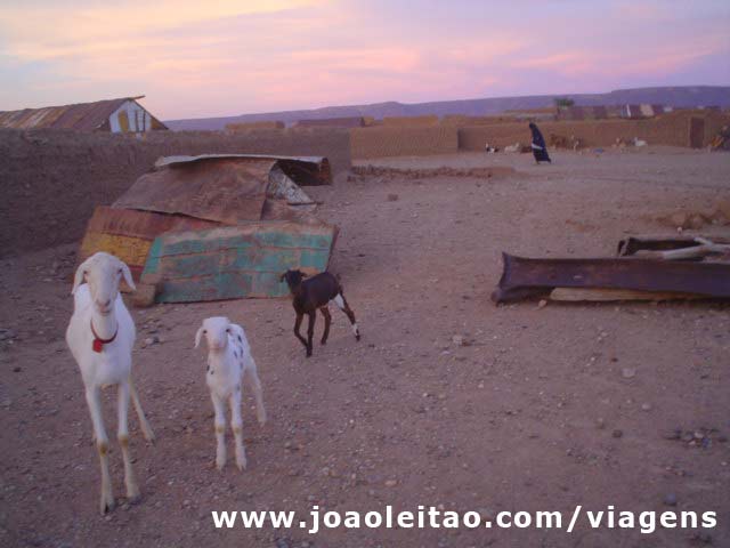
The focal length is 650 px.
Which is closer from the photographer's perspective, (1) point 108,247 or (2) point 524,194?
(1) point 108,247

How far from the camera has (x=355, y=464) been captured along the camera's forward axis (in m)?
4.29

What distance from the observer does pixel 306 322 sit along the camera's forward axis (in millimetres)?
7195

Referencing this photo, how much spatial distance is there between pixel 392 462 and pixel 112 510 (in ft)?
5.78

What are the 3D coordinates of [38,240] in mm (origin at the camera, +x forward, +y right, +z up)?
(10336, -5211, 537)

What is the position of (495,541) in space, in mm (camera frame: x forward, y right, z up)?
(3443, 694, -1421)

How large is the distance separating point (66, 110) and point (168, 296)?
11266 millimetres

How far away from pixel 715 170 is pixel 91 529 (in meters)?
19.2

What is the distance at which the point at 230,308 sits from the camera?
7.82 m

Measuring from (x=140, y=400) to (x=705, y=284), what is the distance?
5444 millimetres

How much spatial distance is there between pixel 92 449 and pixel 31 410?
3.38 feet

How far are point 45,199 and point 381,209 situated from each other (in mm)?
6158

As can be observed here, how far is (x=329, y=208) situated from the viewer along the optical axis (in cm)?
1380

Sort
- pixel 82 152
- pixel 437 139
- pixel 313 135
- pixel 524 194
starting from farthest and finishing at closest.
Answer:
pixel 437 139 → pixel 313 135 → pixel 524 194 → pixel 82 152

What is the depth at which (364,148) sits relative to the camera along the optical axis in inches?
1170

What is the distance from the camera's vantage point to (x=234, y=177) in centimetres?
966

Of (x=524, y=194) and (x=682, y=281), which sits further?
(x=524, y=194)

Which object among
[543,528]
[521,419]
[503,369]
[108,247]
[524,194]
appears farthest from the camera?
[524,194]

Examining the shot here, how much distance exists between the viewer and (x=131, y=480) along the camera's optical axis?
4.04 metres

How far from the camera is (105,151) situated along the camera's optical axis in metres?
11.7

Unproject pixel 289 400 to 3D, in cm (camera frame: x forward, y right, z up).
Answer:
(535, -63, -104)

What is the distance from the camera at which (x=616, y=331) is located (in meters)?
6.17

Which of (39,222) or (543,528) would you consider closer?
(543,528)
